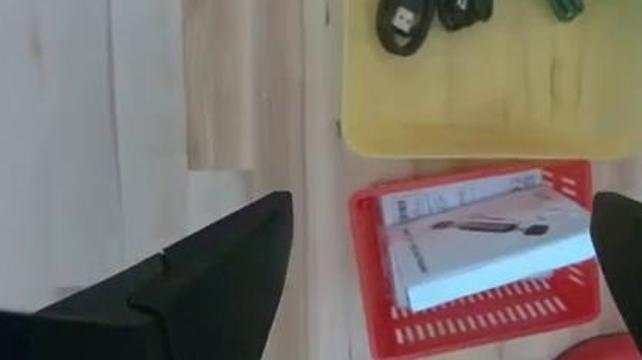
Does the red basket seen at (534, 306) sit on the left-hand side of the gripper in this picture? True or false?
=> False.
Could you estimate how far the red basket is from the camera? Answer in a sentence.
=> The camera depth at the red basket is 34.5 cm.
